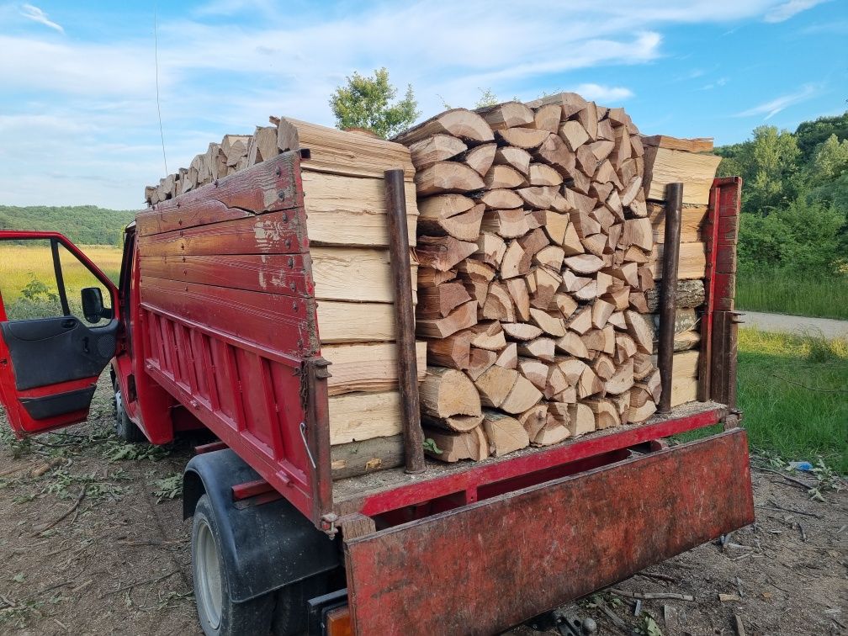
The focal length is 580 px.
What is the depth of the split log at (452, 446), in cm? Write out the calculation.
Opposite edges: (425, 448), (488, 445)
Physical size ≈ 25.2 cm
Size in the image = √((488 - 425)² + (448 - 445)²) = 63 px
Distance = focal length · physical size / size in the image = 580 · 25.2 / 63 = 232.0 cm
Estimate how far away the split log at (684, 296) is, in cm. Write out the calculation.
Opposite edges: (646, 298), (705, 292)
Physical size ≈ 30.9 cm
Size in the image = √((705 - 646)² + (298 - 292)²) = 59 px
Distance = focal length · physical size / size in the image = 580 · 30.9 / 59 = 303.8 cm
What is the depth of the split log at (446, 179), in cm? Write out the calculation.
Opposite edges: (415, 183), (482, 179)
Physical size ≈ 26.0 cm
Size in the image = √((482 - 415)² + (183 - 179)²) = 67 px
Distance = focal length · physical size / size in the image = 580 · 26.0 / 67 = 225.1 cm
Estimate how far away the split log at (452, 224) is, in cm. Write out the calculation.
Opposite edges: (420, 225), (484, 208)
Physical size ≈ 26.2 cm
Size in the image = √((484 - 420)² + (225 - 208)²) = 66 px
Distance = focal length · physical size / size in the image = 580 · 26.2 / 66 = 230.2 cm
